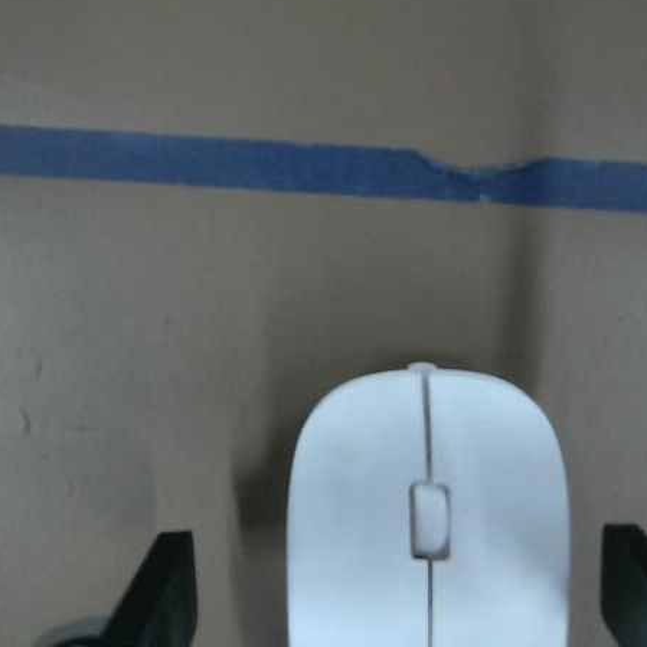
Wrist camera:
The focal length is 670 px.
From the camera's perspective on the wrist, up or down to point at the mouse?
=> up
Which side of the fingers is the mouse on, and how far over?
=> right 0.5 cm
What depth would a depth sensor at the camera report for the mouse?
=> 13.0 cm
